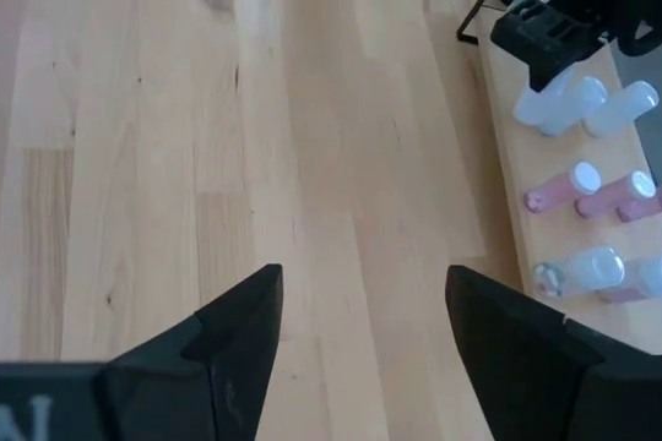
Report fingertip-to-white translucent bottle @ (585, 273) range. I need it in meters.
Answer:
0.281
